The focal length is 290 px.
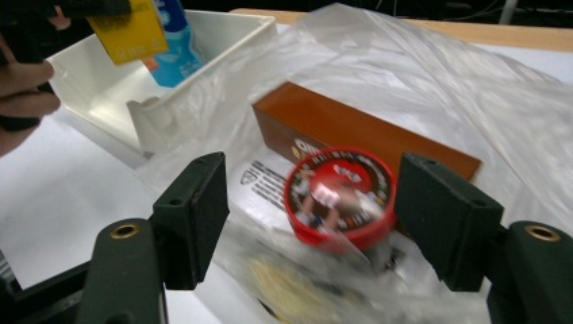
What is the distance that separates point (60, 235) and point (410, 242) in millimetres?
326

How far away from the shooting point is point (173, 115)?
0.927 feet

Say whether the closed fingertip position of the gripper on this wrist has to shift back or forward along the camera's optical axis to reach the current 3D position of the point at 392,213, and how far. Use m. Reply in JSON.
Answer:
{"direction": "forward", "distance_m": 0.040}

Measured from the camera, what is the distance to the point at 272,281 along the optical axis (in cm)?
17.6

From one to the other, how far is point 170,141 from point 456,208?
0.915ft

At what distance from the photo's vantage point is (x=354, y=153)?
18.3 cm

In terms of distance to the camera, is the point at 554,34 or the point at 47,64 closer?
the point at 47,64

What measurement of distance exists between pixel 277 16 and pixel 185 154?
0.459 metres

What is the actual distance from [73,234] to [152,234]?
0.291 meters

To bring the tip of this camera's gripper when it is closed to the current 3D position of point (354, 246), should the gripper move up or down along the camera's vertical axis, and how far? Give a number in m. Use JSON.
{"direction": "down", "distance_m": 0.036}

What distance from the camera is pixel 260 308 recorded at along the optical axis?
20.4cm

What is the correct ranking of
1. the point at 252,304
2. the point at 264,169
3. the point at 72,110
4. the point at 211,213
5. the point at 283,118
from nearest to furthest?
the point at 211,213
the point at 252,304
the point at 283,118
the point at 264,169
the point at 72,110

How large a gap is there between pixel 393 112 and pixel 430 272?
0.552 ft

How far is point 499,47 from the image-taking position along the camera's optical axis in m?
0.350

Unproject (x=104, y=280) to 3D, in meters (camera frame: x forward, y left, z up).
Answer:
(0.054, 0.033, -0.022)

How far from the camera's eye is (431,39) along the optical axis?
0.195 m

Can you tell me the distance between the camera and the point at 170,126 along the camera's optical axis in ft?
0.945

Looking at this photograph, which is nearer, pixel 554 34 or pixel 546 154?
pixel 546 154

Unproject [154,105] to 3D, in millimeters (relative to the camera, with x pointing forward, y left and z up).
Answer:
(266, 119, 51)

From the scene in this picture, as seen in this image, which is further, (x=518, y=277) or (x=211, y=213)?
(x=211, y=213)

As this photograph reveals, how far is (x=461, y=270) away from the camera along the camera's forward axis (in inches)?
2.92

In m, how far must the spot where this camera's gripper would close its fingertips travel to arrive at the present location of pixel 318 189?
0.056

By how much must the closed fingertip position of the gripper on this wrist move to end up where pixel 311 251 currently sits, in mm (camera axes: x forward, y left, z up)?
(48, -5, -42)

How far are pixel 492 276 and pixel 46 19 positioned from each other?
0.893 ft

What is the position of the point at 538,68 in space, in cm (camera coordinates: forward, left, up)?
(31.0, -26.8, 10.0)

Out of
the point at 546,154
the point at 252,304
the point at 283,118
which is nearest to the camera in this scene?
the point at 546,154

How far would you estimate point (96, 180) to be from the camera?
0.337 metres
